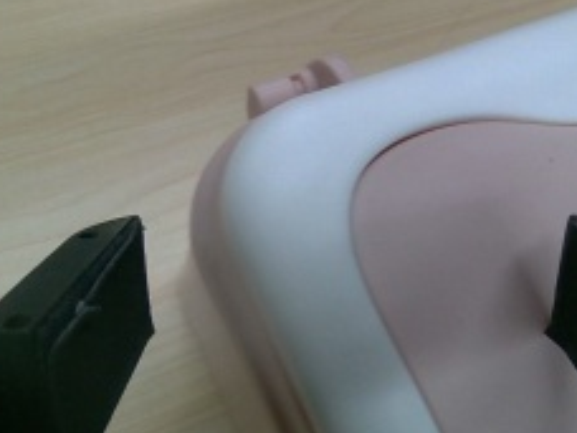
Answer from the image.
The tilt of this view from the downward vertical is 20°.
